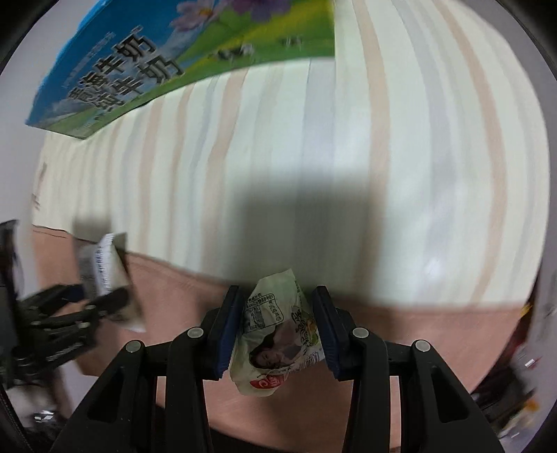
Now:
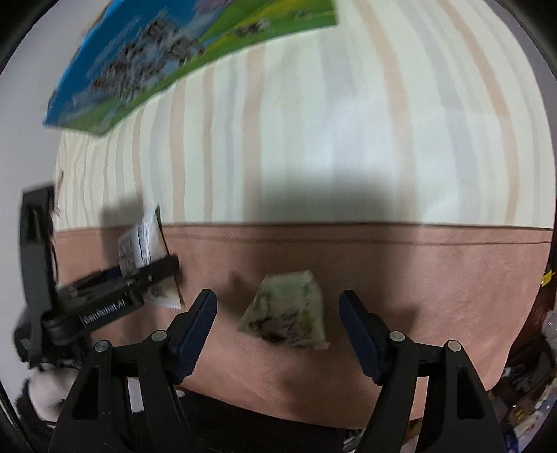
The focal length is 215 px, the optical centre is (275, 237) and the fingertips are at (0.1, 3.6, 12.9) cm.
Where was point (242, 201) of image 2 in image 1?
[201, 252]
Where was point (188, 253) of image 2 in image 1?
[149, 287]
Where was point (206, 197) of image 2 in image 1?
[168, 237]
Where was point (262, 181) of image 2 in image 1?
[220, 236]
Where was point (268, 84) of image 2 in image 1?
[241, 125]
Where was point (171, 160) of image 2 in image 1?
[139, 189]
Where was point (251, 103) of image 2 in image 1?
[220, 146]
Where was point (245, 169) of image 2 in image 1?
[206, 222]
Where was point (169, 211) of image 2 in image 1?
[134, 241]
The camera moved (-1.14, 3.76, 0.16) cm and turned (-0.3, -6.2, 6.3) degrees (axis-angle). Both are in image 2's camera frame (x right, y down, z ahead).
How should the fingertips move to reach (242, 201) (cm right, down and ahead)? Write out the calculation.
Same point in image 1: (201, 252)
Lens distortion: small
Corrected for the turn = (201, 252) rotated by (0.3, 6.2, -6.3) degrees = (228, 257)
Parallax in y = 257 - 201 = 56 px
Pixels from centre = 257 - 237 = 20 px
Depth = (focal length * move down - pixels from centre * move ahead) / parallax = (215 * 3.76 - 20 * 0.16) / 56 = (808.4 - 3.2) / 56 = 805.2 / 56 = 14.4 cm
Right of the camera = (x - centre x) * depth / focal length = (242 - 275) * 14.4 / 215 = -2.2 cm
Down from the camera = (y - centre y) * depth / focal length = (201 - 237) * 14.4 / 215 = -2.4 cm
Offset = (right, down, depth) - fingertips = (-2.2, -2.4, 14.4) - (0.1, 3.6, 12.9) = (-2.3, -6.0, 1.5) cm
Between the fingers? no
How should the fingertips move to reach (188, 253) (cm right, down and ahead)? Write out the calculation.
Same point in image 1: (149, 287)
Lens distortion: too large to triangulate
Estimated depth: about 17.0 cm
Right of the camera: about -7.3 cm
Down from the camera: about 1.4 cm
Offset = (right, down, depth) - fingertips = (-7.3, 1.4, 17.0) - (0.1, 3.6, 12.9) = (-7.4, -2.2, 4.1) cm
Between the fingers? no
